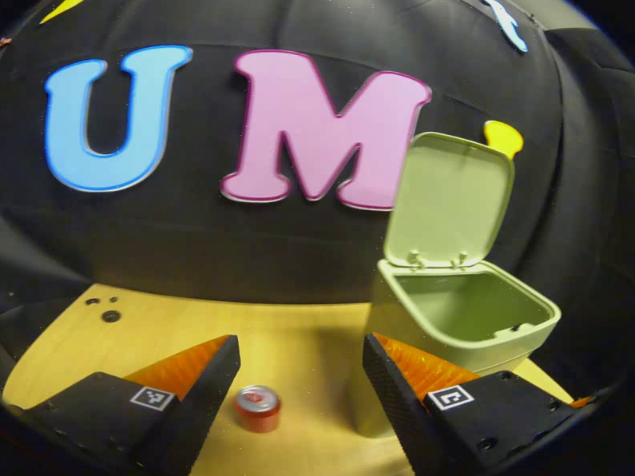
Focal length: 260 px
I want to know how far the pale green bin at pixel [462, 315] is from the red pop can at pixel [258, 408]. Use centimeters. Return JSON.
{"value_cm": 34.5}
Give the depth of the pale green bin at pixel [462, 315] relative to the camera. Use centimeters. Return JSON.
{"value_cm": 36.2}
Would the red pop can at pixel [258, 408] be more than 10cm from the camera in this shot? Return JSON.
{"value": true}
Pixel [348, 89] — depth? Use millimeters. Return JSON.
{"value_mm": 371}
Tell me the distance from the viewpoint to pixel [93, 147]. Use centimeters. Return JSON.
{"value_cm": 32.2}
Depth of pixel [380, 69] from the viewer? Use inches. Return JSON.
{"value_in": 14.2}
